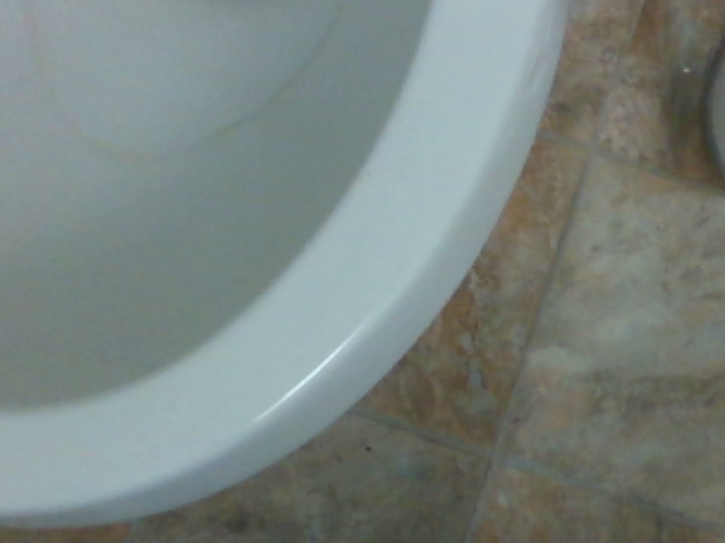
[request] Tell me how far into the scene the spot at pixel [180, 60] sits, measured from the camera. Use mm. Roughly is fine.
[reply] 729 millimeters
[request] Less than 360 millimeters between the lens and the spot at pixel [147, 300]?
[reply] no
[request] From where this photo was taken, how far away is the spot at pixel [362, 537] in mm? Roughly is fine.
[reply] 876 millimeters
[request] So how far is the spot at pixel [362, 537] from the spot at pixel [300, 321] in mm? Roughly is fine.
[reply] 386 millimeters
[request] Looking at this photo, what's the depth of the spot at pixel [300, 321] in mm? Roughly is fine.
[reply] 518 millimeters
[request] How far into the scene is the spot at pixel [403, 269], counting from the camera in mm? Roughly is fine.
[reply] 514 millimeters
